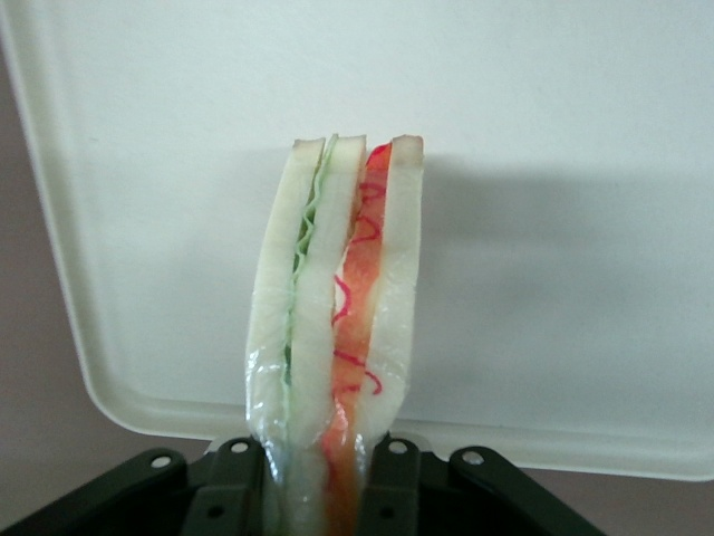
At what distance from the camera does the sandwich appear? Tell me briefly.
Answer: In camera coordinates, the sandwich has a depth of 12.5 centimetres.
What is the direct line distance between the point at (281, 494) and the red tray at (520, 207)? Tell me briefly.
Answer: I can't tell, because I don't see any red tray.
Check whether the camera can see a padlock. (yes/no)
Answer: no
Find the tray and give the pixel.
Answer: (558, 223)
